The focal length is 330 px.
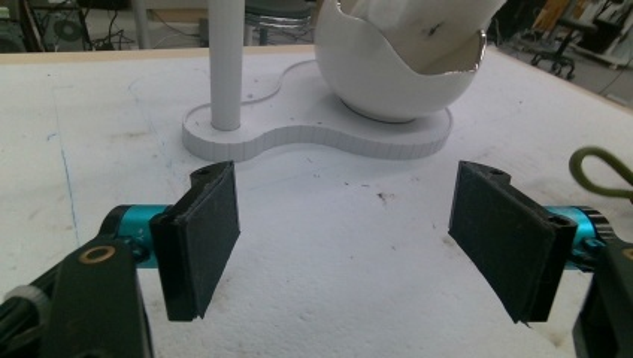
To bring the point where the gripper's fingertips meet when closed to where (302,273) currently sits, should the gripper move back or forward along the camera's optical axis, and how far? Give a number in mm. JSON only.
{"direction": "forward", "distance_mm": 52}

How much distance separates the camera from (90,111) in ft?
0.778

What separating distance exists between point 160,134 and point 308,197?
11.7cm

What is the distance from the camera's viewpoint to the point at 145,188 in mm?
190

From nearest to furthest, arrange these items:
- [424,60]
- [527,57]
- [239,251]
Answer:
[239,251], [424,60], [527,57]

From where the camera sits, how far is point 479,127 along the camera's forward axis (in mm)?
337

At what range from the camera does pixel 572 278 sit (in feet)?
0.648

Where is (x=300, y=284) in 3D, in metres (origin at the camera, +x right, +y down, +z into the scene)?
(-0.008, 0.052, 0.161)

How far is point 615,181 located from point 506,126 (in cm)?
10.8

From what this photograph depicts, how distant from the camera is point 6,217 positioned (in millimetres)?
159

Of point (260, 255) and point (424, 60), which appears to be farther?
point (424, 60)

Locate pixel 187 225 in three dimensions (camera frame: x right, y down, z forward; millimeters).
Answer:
(-28, 10, 70)

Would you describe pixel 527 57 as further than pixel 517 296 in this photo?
Yes

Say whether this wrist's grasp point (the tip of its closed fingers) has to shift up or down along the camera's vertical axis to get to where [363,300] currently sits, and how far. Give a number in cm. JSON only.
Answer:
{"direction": "down", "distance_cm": 5.3}

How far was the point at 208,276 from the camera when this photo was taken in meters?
0.081

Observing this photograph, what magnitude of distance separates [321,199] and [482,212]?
0.127m

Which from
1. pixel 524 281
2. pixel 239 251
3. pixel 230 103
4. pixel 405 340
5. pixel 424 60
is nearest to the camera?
pixel 524 281

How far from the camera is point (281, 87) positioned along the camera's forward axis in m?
0.296

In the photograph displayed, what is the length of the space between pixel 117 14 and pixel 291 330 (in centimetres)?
246.2

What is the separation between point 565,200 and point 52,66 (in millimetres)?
444

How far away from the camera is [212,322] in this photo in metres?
0.139

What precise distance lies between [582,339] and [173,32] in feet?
7.905

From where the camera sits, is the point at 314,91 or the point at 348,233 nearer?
the point at 348,233

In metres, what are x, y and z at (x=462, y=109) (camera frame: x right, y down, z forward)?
(0.164, -0.079, 0.365)

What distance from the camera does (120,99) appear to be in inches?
10.06

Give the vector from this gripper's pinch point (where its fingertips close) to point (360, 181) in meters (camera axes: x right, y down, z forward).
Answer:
(0.022, -0.006, 0.119)

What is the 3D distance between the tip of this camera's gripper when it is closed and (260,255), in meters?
0.076
